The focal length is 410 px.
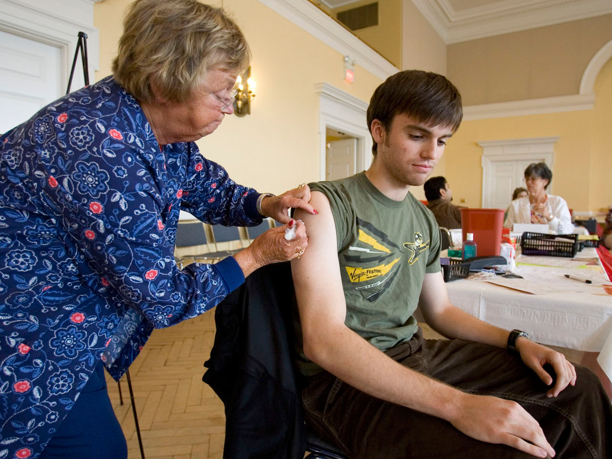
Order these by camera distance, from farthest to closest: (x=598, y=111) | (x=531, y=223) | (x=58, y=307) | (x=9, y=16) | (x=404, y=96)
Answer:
(x=598, y=111) > (x=531, y=223) > (x=9, y=16) > (x=404, y=96) > (x=58, y=307)

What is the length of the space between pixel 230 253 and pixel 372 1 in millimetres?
6760

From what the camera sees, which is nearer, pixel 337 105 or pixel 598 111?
pixel 337 105

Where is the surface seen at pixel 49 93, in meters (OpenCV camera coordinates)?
(-2.04, -1.08, 3.30)

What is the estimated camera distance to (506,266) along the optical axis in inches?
74.4

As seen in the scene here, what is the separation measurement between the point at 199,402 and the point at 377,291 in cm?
163

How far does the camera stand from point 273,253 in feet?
3.06

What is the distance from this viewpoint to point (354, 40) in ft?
22.6

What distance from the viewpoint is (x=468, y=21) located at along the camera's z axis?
9921 mm

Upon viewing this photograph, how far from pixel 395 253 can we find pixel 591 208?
10.0m

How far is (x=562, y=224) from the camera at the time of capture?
11.6 feet

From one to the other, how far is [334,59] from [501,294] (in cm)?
593

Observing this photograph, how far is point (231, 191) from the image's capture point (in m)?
1.33

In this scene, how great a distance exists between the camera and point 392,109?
123 centimetres

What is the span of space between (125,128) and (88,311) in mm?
382

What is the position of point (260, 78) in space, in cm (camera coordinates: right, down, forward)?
(-58, -192, 522)

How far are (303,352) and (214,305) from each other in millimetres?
308

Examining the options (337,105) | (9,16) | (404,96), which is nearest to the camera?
(404,96)

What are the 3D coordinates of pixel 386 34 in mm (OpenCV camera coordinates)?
(1624, -3951, 8296)

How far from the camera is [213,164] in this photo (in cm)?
131

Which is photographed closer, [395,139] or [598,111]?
[395,139]

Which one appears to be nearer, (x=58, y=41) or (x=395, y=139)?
(x=395, y=139)

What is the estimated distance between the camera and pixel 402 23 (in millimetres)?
8027
